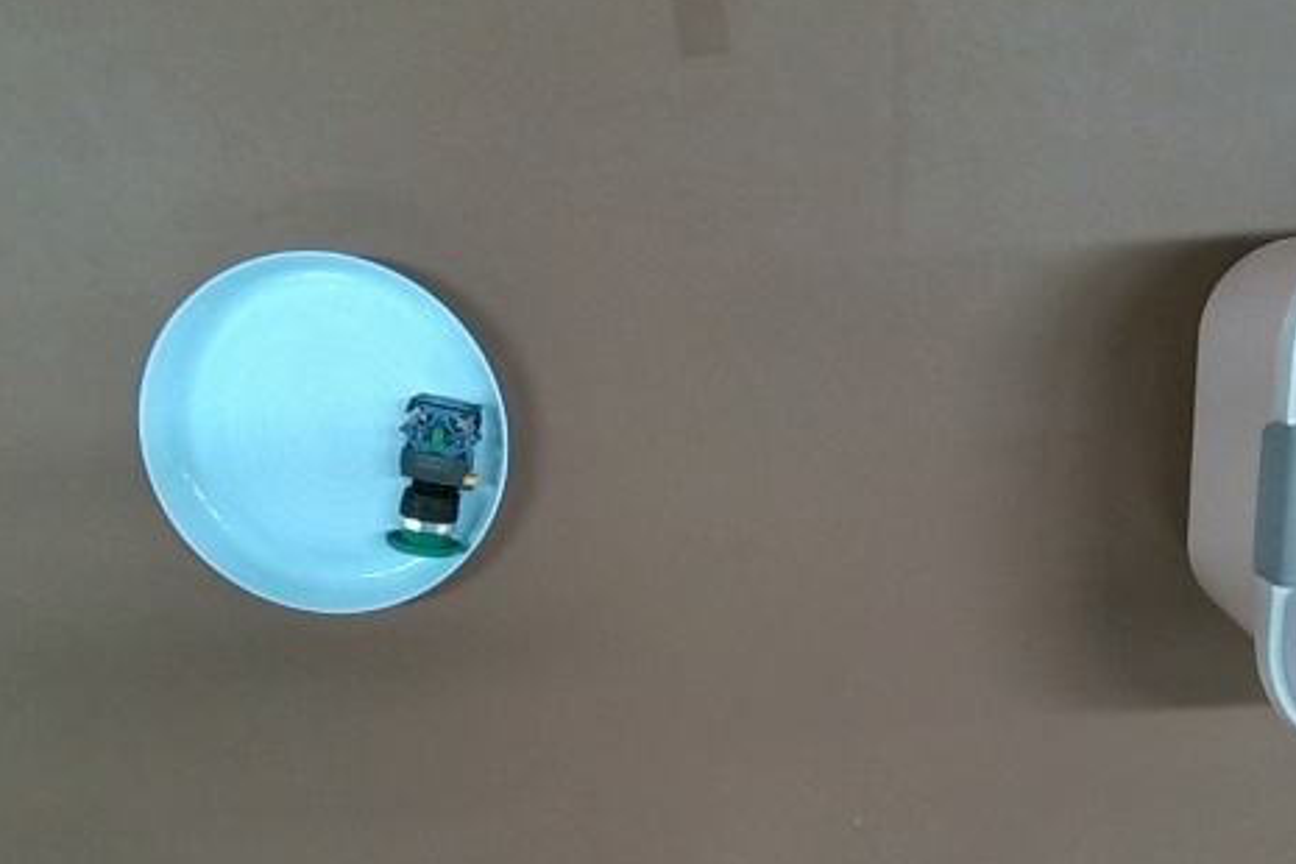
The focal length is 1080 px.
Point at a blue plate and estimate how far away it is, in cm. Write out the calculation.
Location: (280, 380)
Endpoints: (189, 298), (459, 568)
Span in pixels = √((459 − 189)² + (568 − 298)²) = 382 px
Actual span ≈ 18.6 cm
Depth = focal length × actual span ÷ span in pixels = 1080 × 18.6 ÷ 382 = 52.6 cm
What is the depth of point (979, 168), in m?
0.529
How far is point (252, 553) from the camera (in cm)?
57.2
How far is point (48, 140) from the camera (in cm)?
52.1
